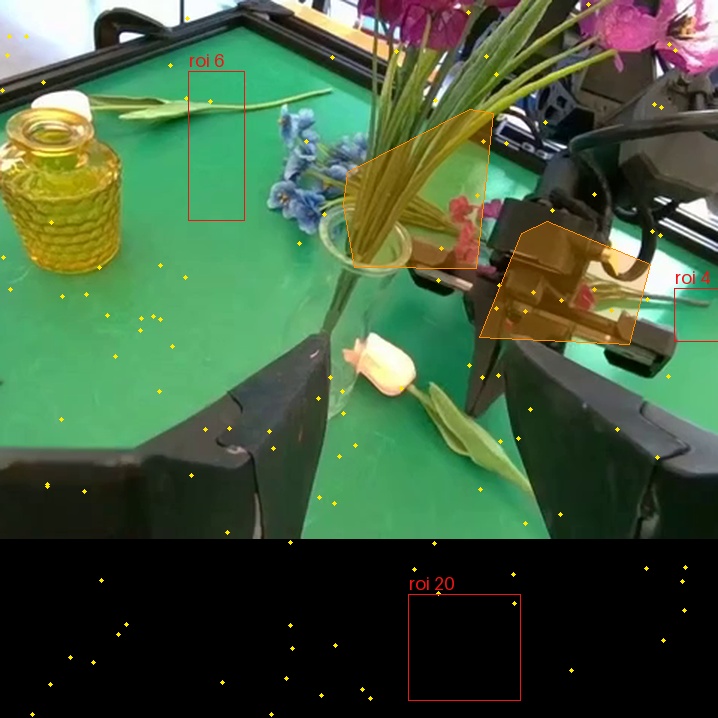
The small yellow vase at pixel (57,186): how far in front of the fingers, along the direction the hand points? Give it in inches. 7.9 inches.
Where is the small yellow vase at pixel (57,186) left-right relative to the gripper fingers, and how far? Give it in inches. 7.8 inches to the left.
